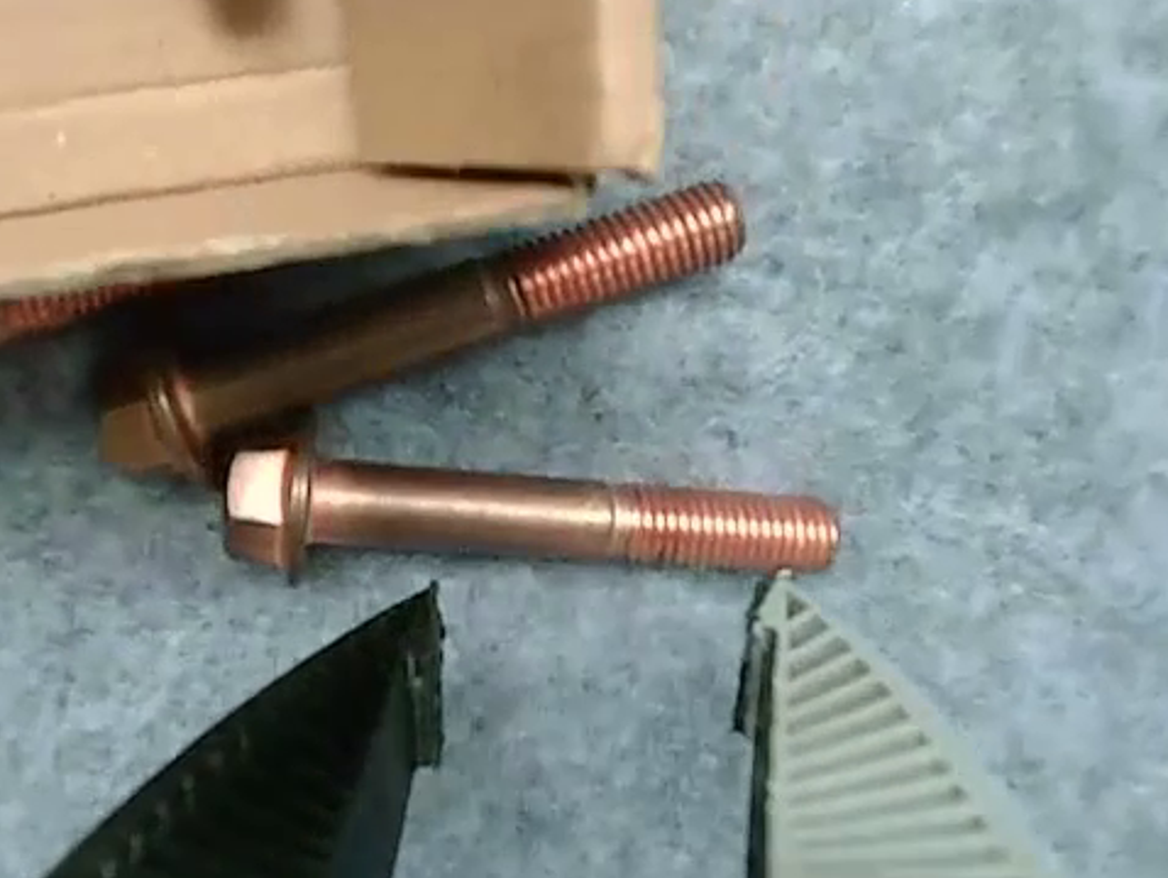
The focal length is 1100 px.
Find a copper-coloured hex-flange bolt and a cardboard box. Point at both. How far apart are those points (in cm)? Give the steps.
Copper-coloured hex-flange bolt: at (177, 407), depth ≈ 12.1 cm
Cardboard box: at (30, 108), depth ≈ 12.0 cm
Difference in the image plane ≈ 3.6 cm
Depth difference = 12.1 - 12.0 = 0.1 cm
Total distance = √(difference in the image plane² + depth difference²) = √(3.6² + 0.1²) = 3.6 cm
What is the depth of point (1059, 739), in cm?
15.5
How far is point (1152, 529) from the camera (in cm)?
14.5
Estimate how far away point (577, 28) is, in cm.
7.4
